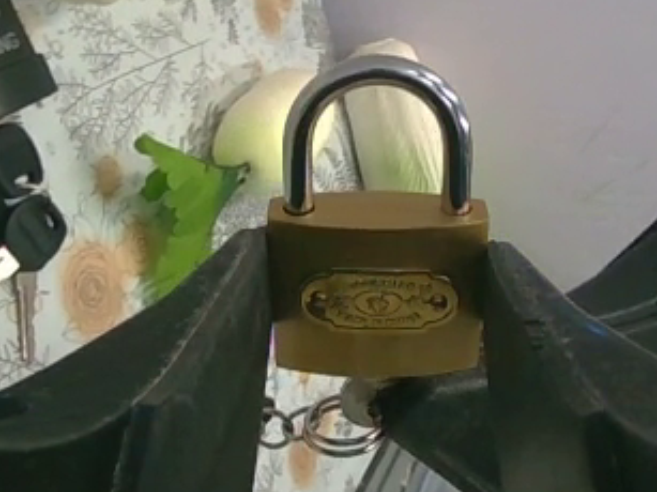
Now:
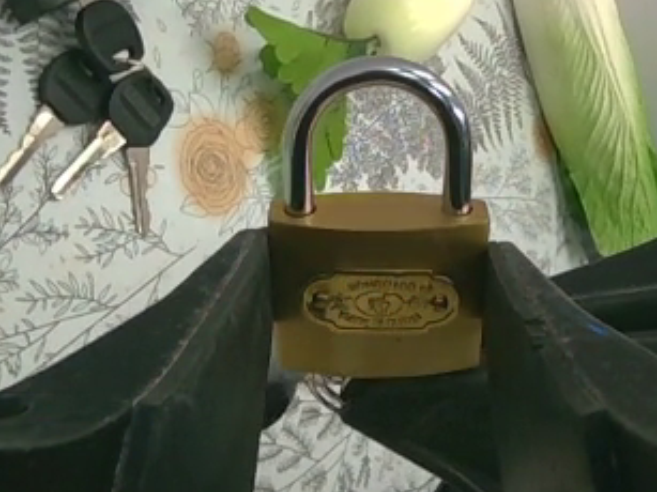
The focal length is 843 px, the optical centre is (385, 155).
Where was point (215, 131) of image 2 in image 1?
[96, 255]
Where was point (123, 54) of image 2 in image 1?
[23, 178]
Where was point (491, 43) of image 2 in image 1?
[333, 168]
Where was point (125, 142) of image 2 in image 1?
[18, 266]
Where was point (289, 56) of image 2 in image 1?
[179, 181]
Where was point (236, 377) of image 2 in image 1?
on the gripper
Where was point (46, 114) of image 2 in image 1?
out of view
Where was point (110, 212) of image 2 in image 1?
out of view
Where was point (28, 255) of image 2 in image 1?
out of view
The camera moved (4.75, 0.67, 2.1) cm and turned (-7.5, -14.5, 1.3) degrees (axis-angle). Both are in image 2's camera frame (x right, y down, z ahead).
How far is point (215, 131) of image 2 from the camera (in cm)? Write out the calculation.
Match in image 1: (96, 255)
Lens distortion: small
With the camera's turn undone = (96, 255) rotated by (7.5, 14.5, -1.3) degrees = (322, 145)
Parallax in x = 322 - 215 = 107 px
Pixels from centre = 322 - 385 = -63 px
Depth = (focal length × move right - pixels from centre × move ahead) / parallax = (843 × 4.75 - (-63) × 2.1) / 107 = (4004.25 - (-132.3)) / 107 = 4136.55 / 107 = 38.7 cm
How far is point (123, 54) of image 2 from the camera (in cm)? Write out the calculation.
Match in image 1: (23, 178)
Lens distortion: small
With the camera's turn undone = (23, 178) rotated by (7.5, 14.5, -1.3) degrees = (254, 74)
Parallax in x = 254 - 123 = 131 px
Pixels from centre = 254 - 385 = -131 px
Depth = (focal length × move right - pixels from centre × move ahead) / parallax = (843 × 4.75 - (-131) × 2.1) / 131 = (4004.25 - (-275.1)) / 131 = 4279.35 / 131 = 32.7 cm
